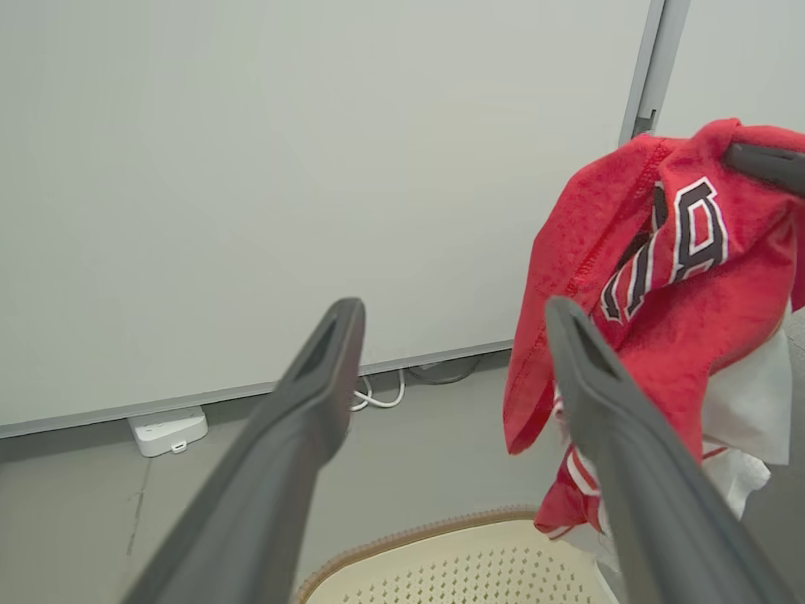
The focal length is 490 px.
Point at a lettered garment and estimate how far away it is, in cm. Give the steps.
Pixel: (684, 293)
Edge pixels: (531, 252), (782, 320)
Apparent size = sqrt((782 - 531)^2 + (320 - 252)^2) = 260 px
Actual size ≈ 11.8 cm
Distance from the camera = focal length * actual size / apparent size = 490 * 11.8 / 260 = 22.2 cm
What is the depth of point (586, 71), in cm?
73.1
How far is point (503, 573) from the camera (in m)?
0.520
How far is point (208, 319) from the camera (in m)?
0.668
